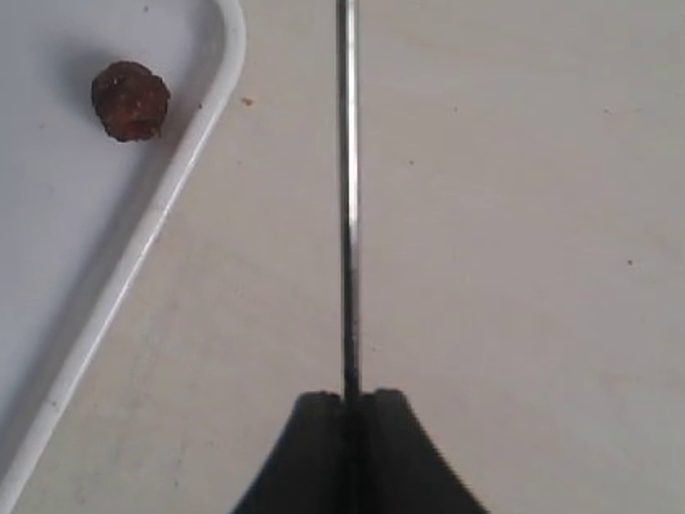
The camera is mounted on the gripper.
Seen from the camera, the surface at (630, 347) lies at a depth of 24.5cm.
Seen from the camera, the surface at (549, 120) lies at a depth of 25.1cm.
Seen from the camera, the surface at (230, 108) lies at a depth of 26.1cm.
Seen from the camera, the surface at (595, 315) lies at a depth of 24.7cm.
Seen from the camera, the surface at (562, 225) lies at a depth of 24.9cm.
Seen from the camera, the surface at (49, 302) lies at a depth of 26.0cm.
